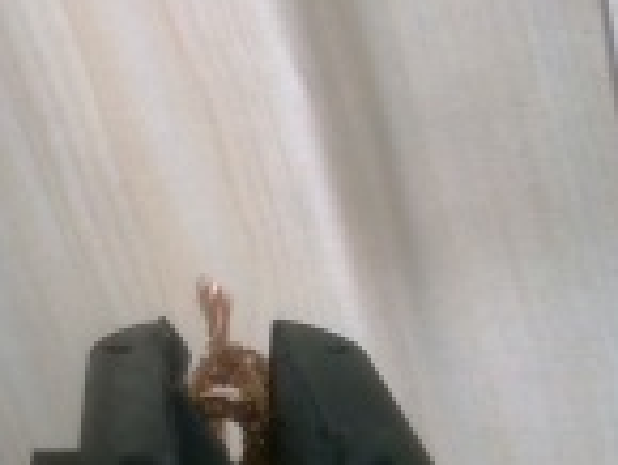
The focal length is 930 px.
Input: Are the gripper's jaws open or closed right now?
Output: Partly open
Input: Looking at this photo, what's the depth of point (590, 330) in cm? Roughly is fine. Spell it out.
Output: Twenty-two centimetres.
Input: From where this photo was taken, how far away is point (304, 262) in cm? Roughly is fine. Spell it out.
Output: Twenty centimetres.
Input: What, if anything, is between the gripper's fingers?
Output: A small, knotted-looking coppery brown object is between the two dark fingers.
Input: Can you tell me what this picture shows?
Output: Two dark gripper fingers sit on either side of a small coppery brown object, in front of a pale, streaky surface with a soft grey shadow band.
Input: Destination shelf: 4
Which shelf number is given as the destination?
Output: Shelf 4
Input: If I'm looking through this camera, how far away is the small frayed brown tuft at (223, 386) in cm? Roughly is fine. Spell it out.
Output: Eleven centimetres.
